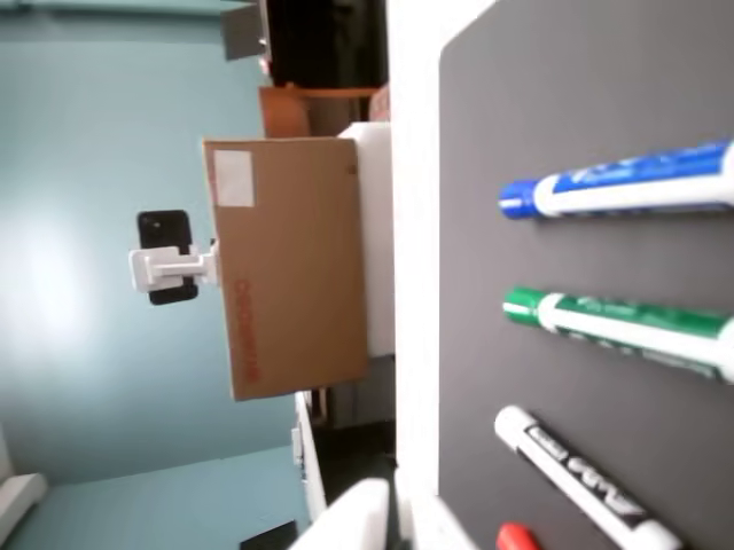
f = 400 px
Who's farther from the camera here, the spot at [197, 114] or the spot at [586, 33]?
the spot at [197, 114]

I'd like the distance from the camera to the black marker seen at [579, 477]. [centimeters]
15cm

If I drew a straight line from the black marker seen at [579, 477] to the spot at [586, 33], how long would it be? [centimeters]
16cm

